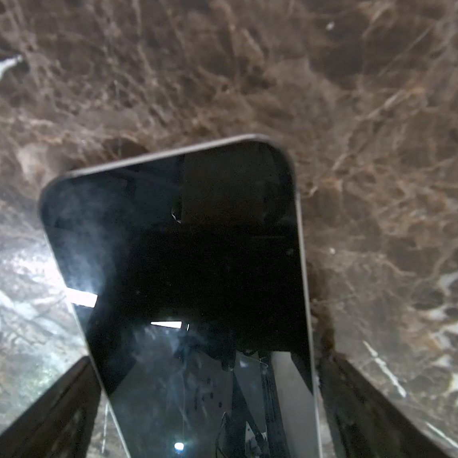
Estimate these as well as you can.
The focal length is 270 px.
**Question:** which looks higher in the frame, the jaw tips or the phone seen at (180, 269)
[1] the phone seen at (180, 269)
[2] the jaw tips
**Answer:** [1]

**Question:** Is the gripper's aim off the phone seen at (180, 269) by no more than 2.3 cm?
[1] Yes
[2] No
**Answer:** [2]

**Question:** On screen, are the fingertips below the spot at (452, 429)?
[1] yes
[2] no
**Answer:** [2]

